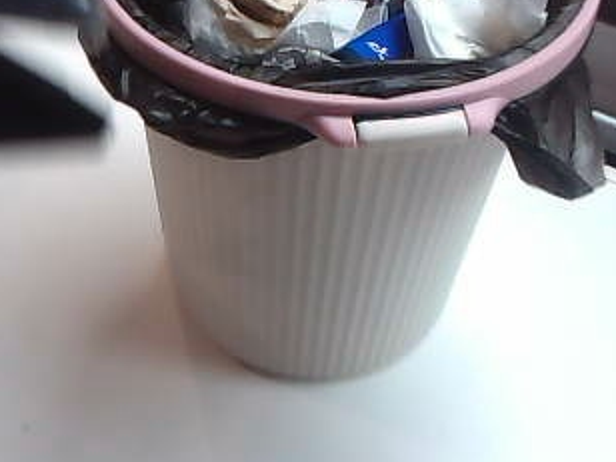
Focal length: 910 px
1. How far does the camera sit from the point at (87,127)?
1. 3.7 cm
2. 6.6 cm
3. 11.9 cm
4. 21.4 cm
4
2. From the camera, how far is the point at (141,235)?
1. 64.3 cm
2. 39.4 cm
1
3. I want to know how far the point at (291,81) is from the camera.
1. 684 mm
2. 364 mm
2
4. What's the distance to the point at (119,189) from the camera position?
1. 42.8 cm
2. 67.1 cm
2
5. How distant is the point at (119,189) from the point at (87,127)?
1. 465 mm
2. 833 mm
1
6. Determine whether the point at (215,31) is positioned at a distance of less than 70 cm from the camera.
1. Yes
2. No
1
